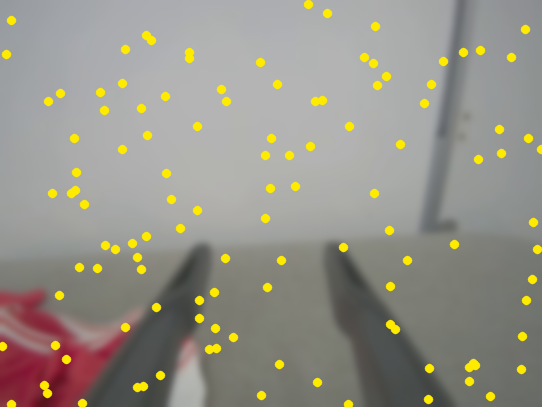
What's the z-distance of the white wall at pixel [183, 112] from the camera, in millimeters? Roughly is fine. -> 486
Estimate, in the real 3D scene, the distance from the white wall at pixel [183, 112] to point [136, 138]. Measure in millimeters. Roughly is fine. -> 105
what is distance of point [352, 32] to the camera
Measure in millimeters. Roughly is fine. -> 434
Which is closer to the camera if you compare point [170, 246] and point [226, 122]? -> point [226, 122]
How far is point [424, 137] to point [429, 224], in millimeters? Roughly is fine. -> 224
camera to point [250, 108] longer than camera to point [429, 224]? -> no
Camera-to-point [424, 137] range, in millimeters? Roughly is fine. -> 506
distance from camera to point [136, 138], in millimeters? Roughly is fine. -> 505
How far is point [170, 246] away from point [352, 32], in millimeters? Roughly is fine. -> 524
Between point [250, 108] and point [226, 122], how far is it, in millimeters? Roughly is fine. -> 51
